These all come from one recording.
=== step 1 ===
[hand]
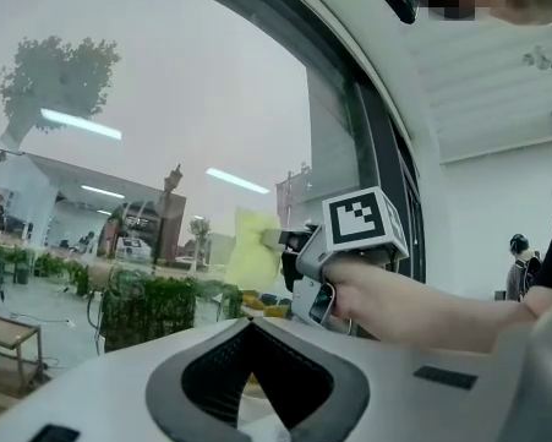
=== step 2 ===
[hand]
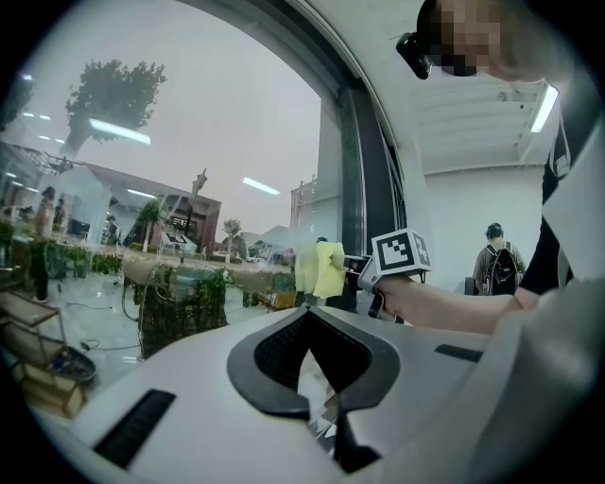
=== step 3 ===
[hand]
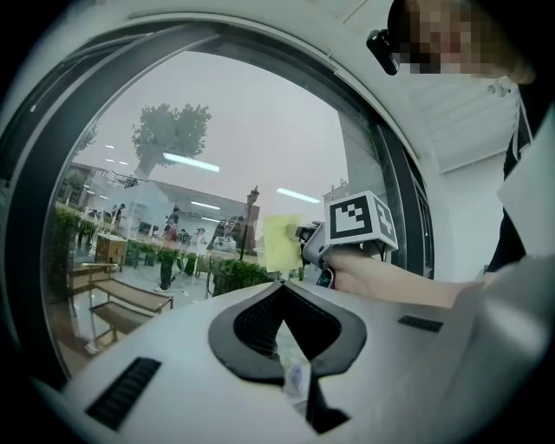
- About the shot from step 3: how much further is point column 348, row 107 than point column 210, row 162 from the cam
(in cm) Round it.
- 42 centimetres.
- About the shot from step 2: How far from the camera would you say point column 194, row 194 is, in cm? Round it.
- 34 centimetres.
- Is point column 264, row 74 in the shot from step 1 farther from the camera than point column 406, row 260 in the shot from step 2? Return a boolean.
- True
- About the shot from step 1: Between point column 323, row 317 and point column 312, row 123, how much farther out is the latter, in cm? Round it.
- 76 centimetres.
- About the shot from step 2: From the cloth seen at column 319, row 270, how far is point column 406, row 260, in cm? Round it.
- 18 centimetres.
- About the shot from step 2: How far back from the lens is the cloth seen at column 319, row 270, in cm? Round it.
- 31 centimetres.
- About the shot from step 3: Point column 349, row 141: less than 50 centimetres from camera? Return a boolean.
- False
